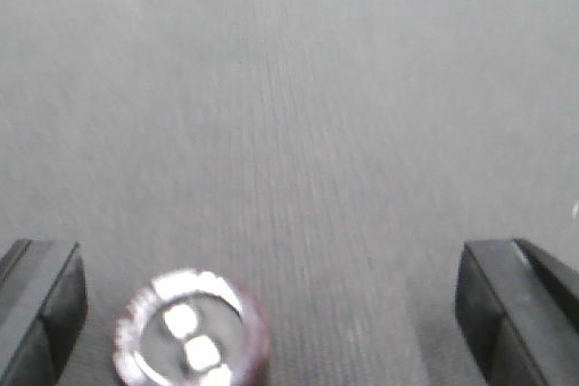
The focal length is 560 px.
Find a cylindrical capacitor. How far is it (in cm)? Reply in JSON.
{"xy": [192, 334], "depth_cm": 10.4}
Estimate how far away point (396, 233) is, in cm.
18.4
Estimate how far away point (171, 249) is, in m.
0.169
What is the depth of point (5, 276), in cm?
9.7
